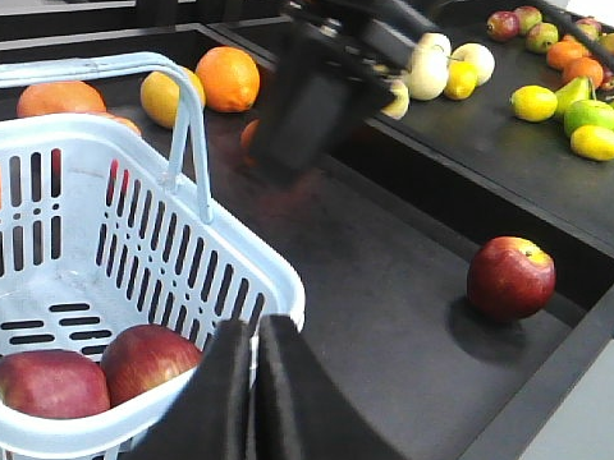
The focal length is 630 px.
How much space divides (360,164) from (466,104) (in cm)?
39.0

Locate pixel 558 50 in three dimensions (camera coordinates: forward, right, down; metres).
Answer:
(1.438, 0.552, -0.398)

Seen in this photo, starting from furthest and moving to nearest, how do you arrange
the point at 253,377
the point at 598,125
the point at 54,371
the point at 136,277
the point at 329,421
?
the point at 598,125, the point at 136,277, the point at 54,371, the point at 253,377, the point at 329,421

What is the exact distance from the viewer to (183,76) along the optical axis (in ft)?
1.251

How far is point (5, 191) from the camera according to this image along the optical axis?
1.524 feet

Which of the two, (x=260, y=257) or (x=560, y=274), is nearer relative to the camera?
(x=260, y=257)

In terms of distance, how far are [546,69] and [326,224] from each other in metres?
0.940

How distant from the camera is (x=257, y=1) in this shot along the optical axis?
1.166 m

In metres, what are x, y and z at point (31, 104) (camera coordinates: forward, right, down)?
(0.664, -0.298, -0.137)

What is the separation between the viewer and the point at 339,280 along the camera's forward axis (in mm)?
645

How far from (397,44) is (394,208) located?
43.3cm

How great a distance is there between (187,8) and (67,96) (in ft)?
1.453

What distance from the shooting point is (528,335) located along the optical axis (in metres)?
0.649

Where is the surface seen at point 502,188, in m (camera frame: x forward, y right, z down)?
(0.745, 0.222, -0.048)

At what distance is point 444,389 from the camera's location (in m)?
0.560

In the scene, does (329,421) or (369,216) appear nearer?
(329,421)

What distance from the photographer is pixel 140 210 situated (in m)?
0.474

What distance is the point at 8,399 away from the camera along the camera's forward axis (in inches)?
14.22

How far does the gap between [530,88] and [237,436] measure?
1158mm

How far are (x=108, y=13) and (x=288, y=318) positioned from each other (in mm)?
947

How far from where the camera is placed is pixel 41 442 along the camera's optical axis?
266 millimetres

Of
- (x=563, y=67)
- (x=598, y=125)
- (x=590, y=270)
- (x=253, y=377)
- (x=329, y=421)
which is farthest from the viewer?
(x=563, y=67)

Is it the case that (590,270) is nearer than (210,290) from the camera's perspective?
No
